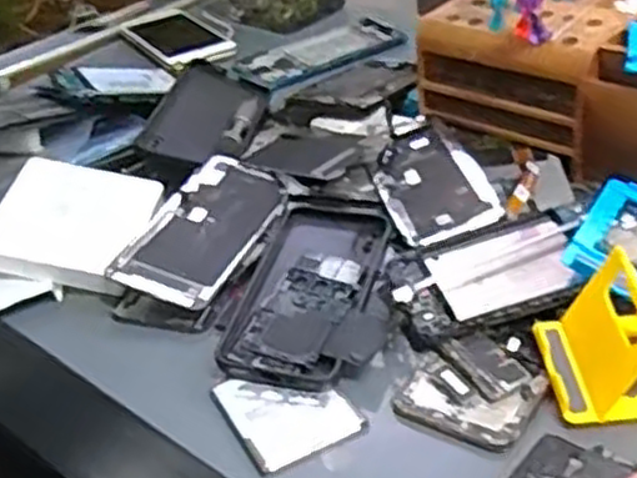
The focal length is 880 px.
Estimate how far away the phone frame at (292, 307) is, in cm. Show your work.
Edges: (306, 202), (306, 389)
True size ≈ 11.7 cm
Apparent size = 389 − 202 = 187 px
Distance = focal length × true size / apparent size = 880 × 11.7 / 187 = 55.1 cm
